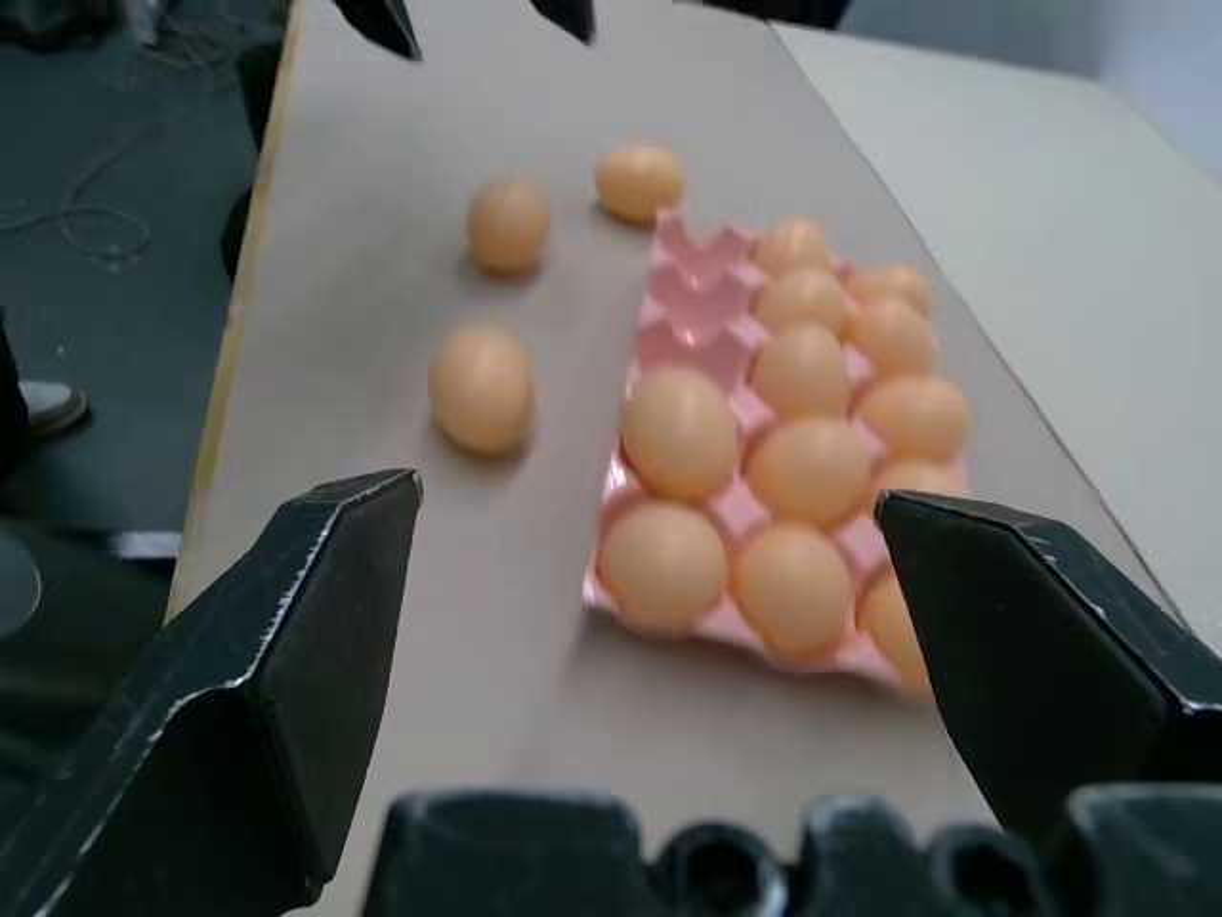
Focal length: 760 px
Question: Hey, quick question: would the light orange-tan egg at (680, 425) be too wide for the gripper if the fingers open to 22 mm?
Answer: Yes.

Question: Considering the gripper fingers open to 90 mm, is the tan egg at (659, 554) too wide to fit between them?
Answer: No.

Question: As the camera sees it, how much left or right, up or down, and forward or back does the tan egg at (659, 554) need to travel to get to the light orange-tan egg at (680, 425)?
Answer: Right: 9 mm, up: 40 mm, forward: 26 mm.

